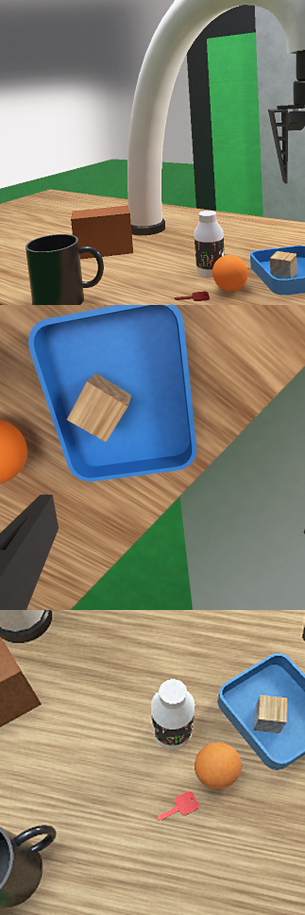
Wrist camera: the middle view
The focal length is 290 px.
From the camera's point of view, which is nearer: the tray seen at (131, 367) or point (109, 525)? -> The tray seen at (131, 367).
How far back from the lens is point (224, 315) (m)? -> 0.216 m.
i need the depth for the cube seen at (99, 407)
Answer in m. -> 0.211 m.
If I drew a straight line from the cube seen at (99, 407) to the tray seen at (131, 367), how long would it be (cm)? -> 4.7 cm.
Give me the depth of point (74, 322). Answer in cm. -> 21.7 cm.
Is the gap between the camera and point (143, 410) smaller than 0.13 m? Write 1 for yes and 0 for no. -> 0
